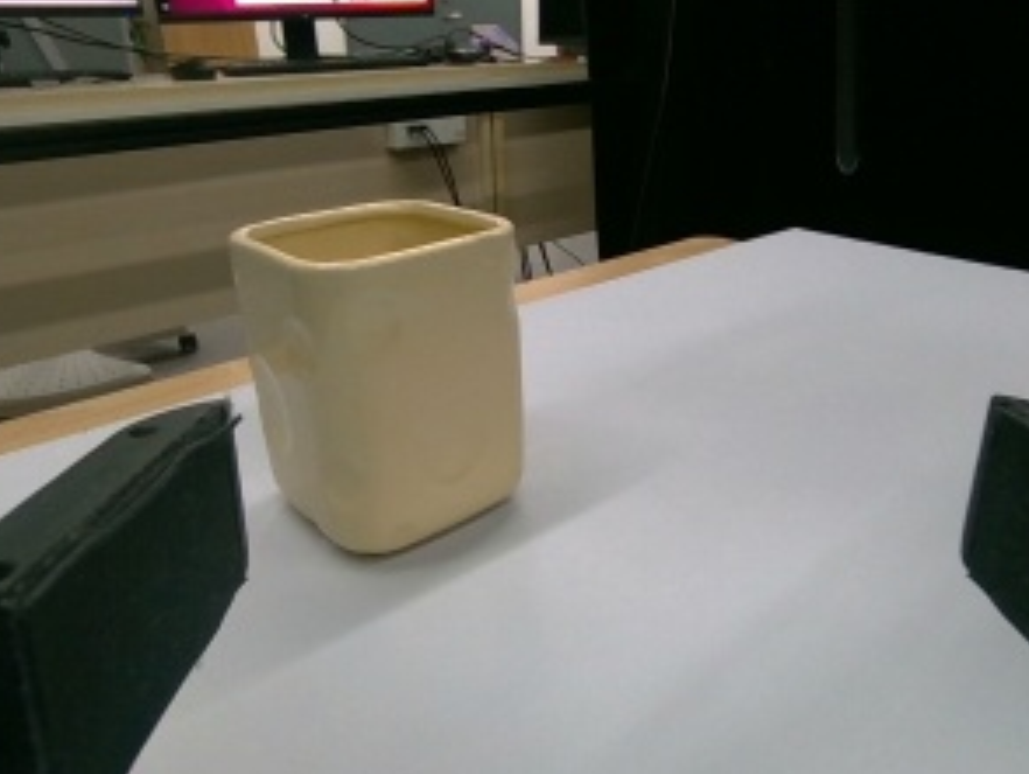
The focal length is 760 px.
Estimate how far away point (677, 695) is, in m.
0.212
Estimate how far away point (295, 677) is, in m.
0.222
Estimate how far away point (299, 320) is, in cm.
23.3
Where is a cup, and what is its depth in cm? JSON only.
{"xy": [383, 372], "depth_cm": 23.8}
